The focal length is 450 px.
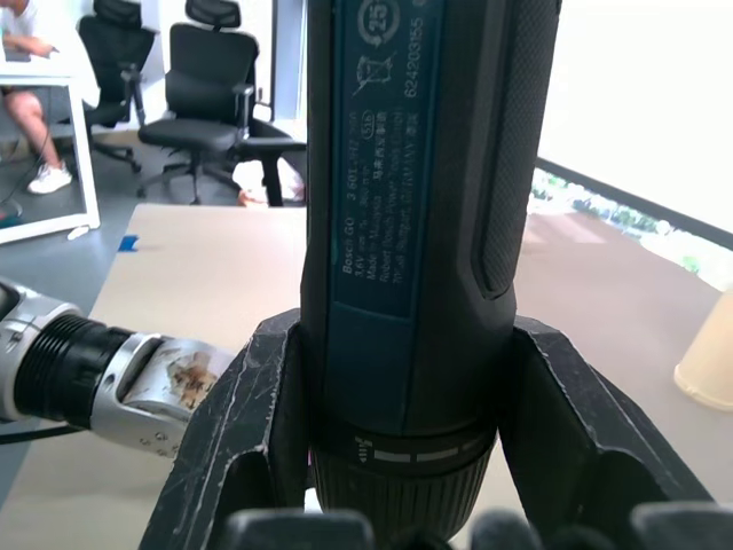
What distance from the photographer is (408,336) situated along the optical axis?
6.7 centimetres

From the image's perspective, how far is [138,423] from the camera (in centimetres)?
22.6

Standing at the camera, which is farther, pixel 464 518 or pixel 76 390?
pixel 76 390

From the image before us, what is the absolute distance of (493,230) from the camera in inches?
2.49

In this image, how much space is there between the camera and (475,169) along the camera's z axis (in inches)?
2.35

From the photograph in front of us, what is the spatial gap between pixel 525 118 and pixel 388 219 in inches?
0.90

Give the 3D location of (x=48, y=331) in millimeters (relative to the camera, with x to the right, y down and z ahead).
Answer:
(-167, 33, 234)

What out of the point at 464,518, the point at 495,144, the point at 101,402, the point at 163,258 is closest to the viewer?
the point at 495,144

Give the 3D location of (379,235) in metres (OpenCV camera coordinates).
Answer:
(0.002, -0.005, 0.064)

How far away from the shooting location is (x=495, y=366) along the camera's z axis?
0.075 meters

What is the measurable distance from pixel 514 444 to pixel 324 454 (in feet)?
0.114

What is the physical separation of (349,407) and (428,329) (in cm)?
2.1

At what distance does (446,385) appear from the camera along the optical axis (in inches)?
2.78

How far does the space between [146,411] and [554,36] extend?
23.8cm

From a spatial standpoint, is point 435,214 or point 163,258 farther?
point 163,258

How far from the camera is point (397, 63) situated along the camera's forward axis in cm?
5.8

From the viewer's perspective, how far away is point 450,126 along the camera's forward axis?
0.190 ft

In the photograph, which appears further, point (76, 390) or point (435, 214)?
point (76, 390)

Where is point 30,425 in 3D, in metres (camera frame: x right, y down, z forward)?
(-0.194, 0.090, 0.257)

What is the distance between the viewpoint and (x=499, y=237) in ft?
0.211

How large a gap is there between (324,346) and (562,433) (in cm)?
3.8

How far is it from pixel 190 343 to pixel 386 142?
0.221 metres

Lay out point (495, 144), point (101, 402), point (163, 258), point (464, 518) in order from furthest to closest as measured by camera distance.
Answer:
point (163, 258) → point (101, 402) → point (464, 518) → point (495, 144)
